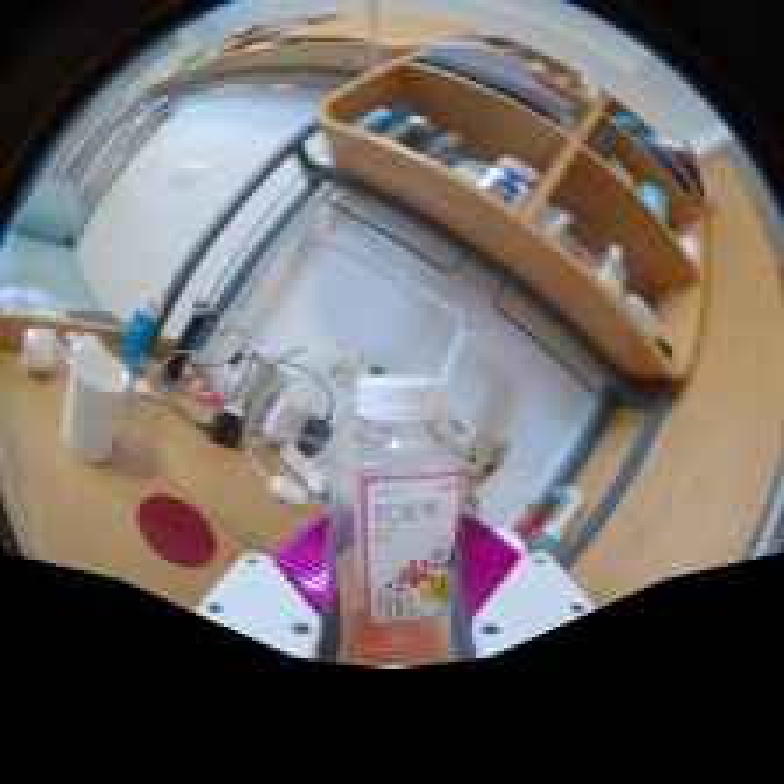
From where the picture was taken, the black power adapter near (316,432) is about 51.1 centimeters away.
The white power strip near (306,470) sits 48.4 centimeters from the camera.
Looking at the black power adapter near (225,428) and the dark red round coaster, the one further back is the black power adapter.
